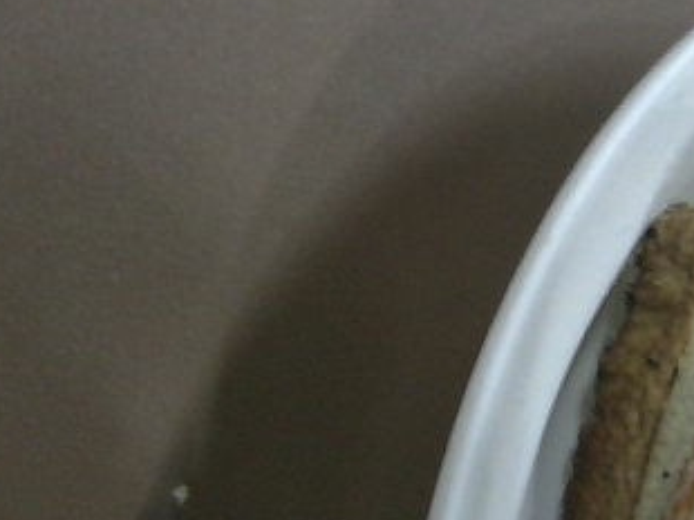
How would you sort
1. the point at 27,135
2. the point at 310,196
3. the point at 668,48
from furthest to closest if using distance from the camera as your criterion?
the point at 668,48 → the point at 310,196 → the point at 27,135

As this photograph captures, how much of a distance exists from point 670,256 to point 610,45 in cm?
4.5

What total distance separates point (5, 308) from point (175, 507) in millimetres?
36

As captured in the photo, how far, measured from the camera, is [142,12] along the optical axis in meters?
0.133

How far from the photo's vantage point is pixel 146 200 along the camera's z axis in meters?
0.137

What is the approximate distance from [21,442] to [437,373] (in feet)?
0.214

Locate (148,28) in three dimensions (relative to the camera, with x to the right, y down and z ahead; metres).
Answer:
(-0.025, -0.030, 0.134)

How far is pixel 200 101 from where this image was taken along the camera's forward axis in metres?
0.140

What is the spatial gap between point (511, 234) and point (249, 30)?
59mm

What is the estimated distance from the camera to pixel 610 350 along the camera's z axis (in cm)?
16.5

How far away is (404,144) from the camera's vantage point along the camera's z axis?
16.0 cm

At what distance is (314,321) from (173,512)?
32mm

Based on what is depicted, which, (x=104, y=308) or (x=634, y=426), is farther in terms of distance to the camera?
(x=634, y=426)

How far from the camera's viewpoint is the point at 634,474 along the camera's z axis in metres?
0.161

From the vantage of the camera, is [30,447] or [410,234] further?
[410,234]

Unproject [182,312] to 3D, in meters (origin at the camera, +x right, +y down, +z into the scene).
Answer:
(-0.022, 0.007, 0.142)

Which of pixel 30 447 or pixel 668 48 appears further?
pixel 668 48

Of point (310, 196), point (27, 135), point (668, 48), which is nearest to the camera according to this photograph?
point (27, 135)

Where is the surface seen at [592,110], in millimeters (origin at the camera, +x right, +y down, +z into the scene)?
(44, -27, 184)

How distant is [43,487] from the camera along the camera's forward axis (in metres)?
0.134

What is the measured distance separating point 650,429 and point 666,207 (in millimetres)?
35

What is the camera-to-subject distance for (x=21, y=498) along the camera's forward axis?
0.133m

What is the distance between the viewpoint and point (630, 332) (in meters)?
0.163
